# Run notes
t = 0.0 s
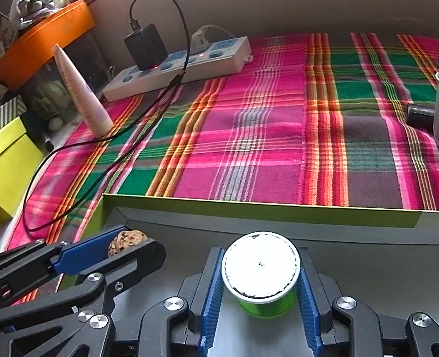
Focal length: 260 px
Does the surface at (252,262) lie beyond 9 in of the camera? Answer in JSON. {"estimate": false}
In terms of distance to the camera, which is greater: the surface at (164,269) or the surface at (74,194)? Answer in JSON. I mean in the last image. {"estimate": "surface at (74,194)"}
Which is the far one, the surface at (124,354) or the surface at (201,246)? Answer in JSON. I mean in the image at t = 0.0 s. {"estimate": "surface at (201,246)"}
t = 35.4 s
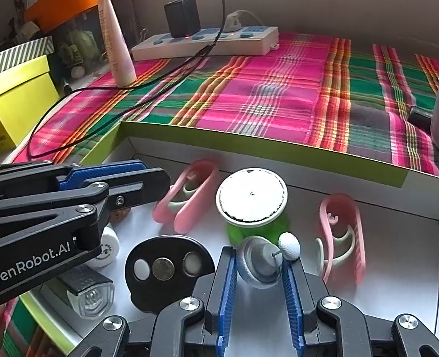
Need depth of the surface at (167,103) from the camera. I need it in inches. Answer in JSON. {"estimate_in": 10.6}
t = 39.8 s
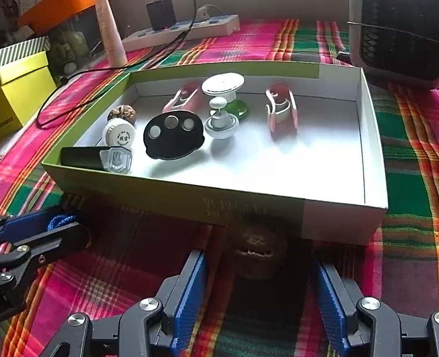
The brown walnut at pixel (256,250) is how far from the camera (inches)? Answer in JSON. {"estimate_in": 4.2}
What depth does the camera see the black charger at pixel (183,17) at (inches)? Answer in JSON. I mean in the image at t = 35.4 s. {"estimate_in": 14.0}
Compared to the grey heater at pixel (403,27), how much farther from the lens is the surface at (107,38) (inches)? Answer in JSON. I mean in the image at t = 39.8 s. {"estimate_in": 7.9}
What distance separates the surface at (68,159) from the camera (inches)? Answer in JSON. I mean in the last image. {"estimate_in": 7.5}
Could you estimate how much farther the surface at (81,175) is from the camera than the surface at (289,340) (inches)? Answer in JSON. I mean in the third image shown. {"estimate_in": 2.5}
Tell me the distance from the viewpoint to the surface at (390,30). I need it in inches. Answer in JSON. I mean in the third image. {"estimate_in": 7.0}
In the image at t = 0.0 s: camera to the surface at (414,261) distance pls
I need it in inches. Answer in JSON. {"estimate_in": 4.1}
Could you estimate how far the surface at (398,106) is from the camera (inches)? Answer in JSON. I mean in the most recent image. {"estimate_in": 7.5}
